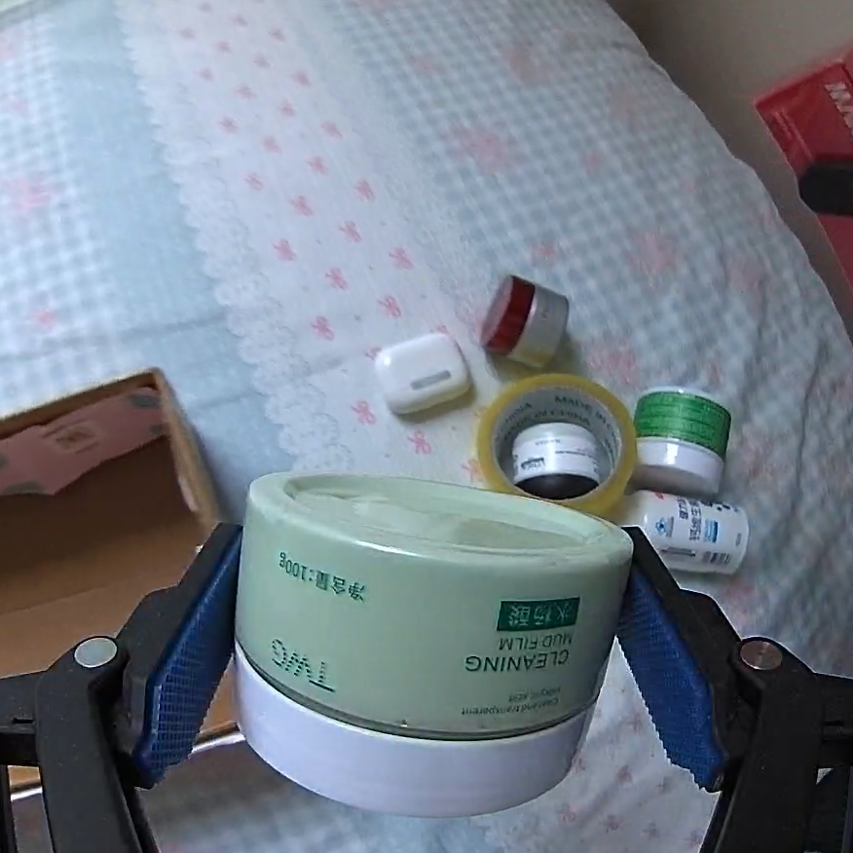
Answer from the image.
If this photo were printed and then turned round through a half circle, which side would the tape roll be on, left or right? left
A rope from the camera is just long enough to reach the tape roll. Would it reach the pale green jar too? yes
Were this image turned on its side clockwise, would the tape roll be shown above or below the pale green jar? below
